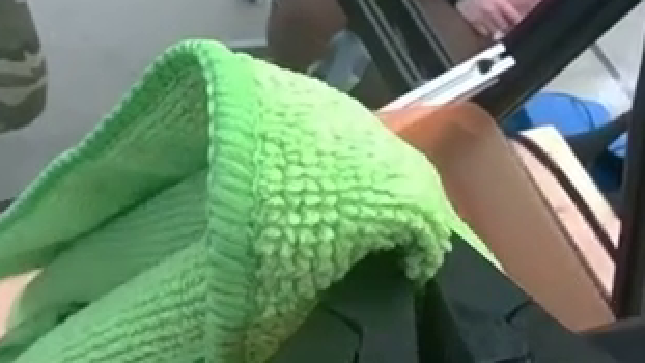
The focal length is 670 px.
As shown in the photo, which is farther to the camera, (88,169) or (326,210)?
(88,169)

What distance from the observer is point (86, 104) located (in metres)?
1.414

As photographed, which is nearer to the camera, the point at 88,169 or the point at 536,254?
the point at 88,169

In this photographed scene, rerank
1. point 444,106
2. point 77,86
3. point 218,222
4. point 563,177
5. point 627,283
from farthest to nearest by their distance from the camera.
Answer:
point 77,86
point 563,177
point 444,106
point 627,283
point 218,222

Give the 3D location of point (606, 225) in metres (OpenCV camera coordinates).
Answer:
(0.244, 0.037, 0.578)

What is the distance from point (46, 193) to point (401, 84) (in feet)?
1.431

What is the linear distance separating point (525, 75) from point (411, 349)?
1.380 ft

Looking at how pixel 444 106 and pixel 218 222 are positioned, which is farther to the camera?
pixel 444 106

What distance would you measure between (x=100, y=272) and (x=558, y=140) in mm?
562

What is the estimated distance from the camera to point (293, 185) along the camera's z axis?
0.085 m

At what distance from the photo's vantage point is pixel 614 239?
57.0cm

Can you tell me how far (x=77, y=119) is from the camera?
1.386 metres

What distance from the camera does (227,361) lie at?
8.6 centimetres

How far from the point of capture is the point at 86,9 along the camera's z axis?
1.555 m

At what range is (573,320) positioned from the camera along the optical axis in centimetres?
44.6

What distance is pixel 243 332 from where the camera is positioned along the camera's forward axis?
84mm

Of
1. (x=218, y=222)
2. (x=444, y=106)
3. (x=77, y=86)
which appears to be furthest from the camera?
(x=77, y=86)

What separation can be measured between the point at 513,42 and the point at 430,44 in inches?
5.03

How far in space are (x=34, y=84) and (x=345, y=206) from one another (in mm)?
733

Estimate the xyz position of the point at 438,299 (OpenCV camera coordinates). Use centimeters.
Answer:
(1.3, 1.4, 7.9)

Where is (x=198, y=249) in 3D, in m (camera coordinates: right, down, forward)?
(-0.018, 0.010, 0.101)

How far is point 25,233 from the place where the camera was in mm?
141
